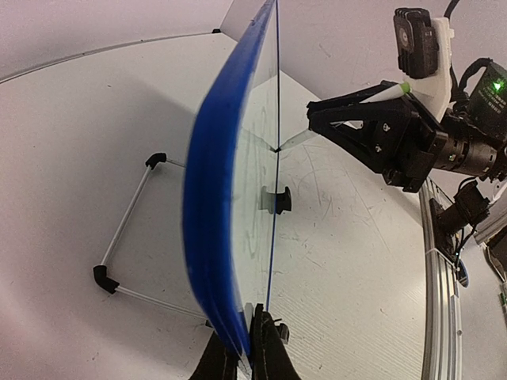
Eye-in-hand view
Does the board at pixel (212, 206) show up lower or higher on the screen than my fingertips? higher
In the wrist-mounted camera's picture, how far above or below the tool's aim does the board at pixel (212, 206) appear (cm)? up by 6.4
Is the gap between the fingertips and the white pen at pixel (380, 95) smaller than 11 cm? no
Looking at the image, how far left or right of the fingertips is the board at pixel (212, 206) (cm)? left by 0.6
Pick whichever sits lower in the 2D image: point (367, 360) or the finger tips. point (367, 360)
